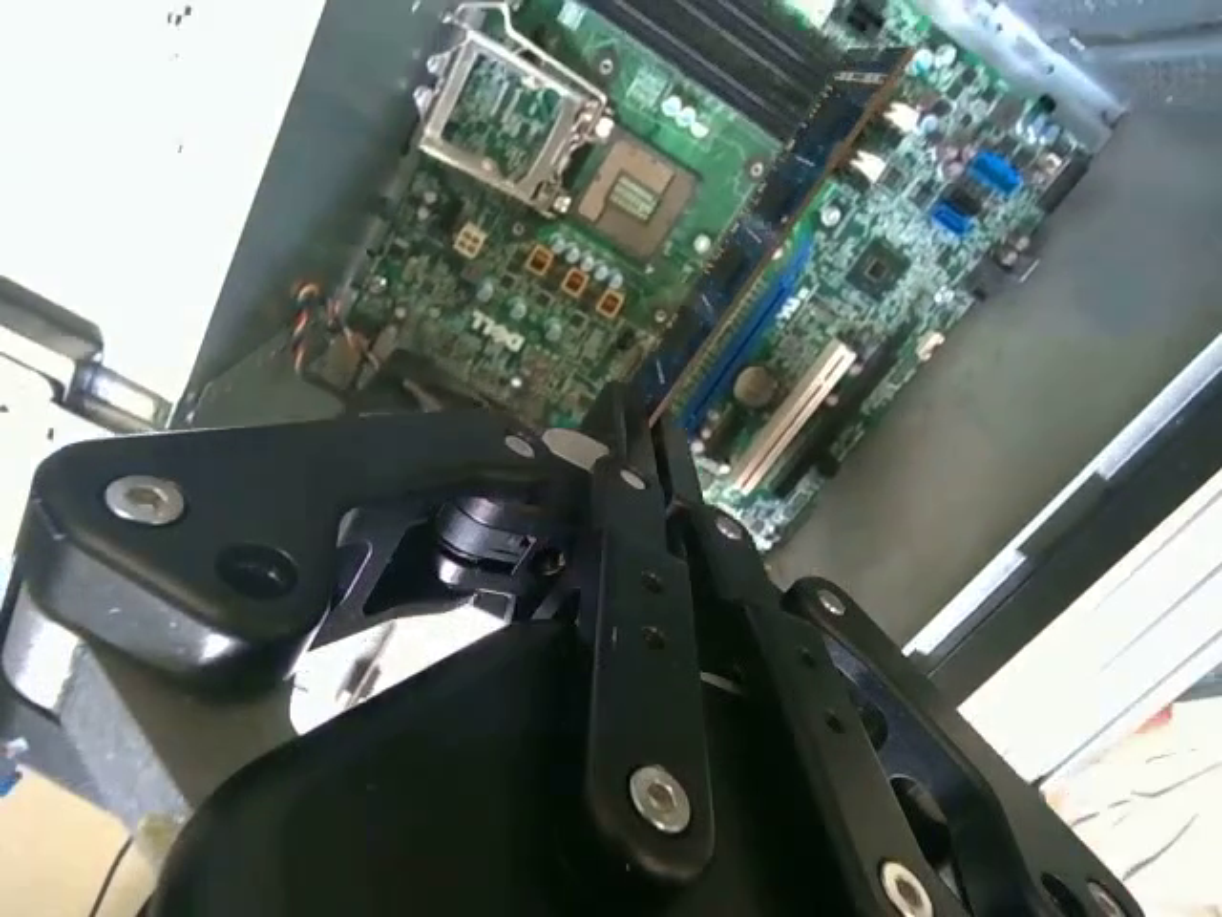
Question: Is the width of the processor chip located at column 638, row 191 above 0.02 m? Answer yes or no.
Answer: yes

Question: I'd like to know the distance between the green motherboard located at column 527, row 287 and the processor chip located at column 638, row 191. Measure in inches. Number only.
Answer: 2.6

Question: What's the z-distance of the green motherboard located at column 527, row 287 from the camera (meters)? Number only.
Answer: 0.346

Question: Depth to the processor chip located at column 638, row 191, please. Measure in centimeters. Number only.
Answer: 32.6

